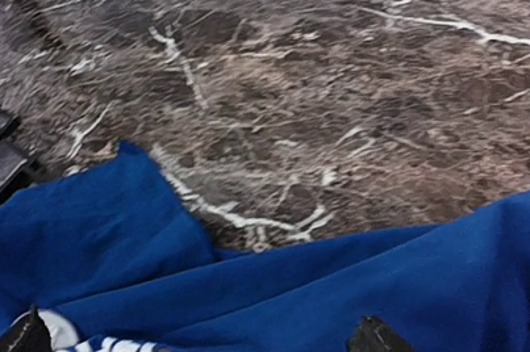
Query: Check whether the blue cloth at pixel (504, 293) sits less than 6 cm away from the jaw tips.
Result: no
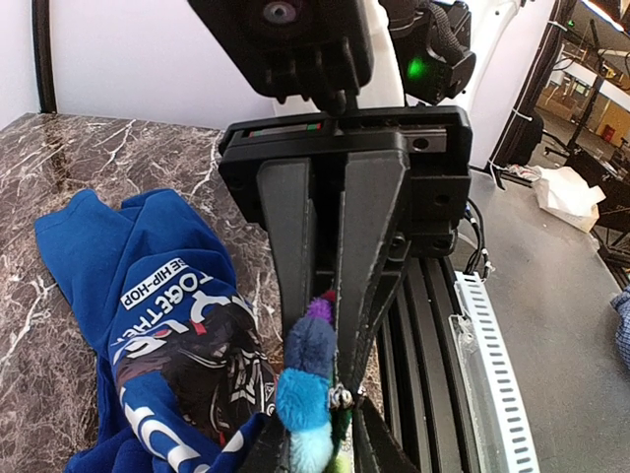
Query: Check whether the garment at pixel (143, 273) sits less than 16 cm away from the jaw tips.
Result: no
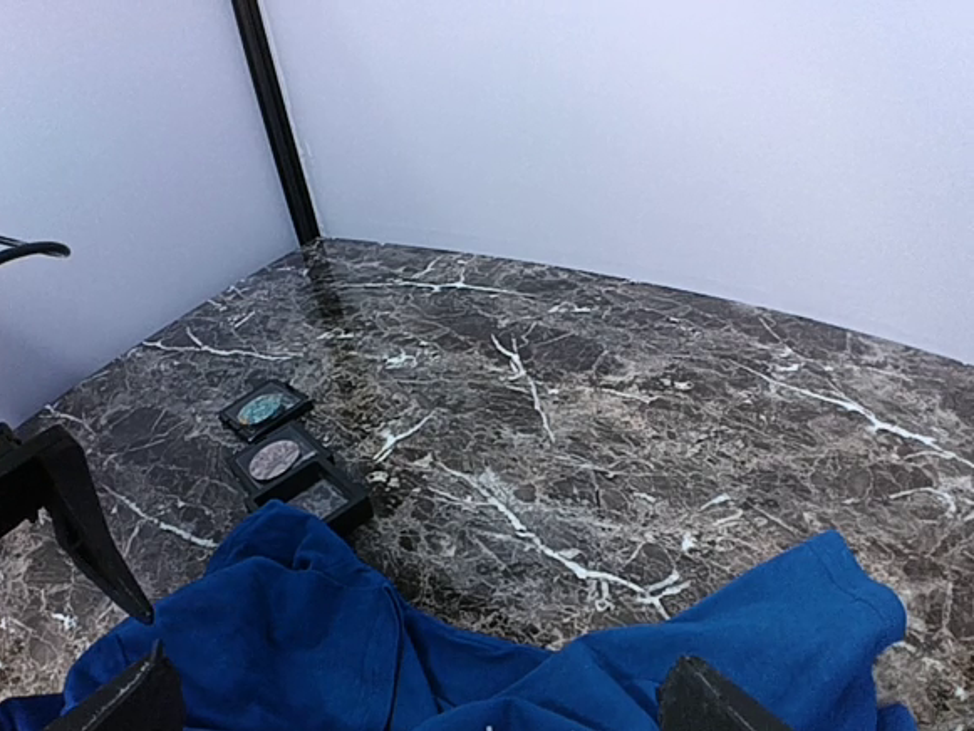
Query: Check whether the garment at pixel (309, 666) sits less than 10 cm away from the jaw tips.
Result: no
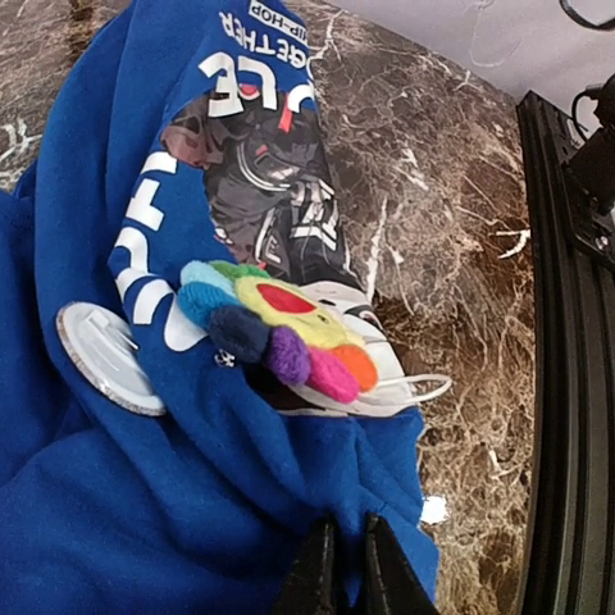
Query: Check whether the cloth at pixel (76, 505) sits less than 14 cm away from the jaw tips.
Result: yes
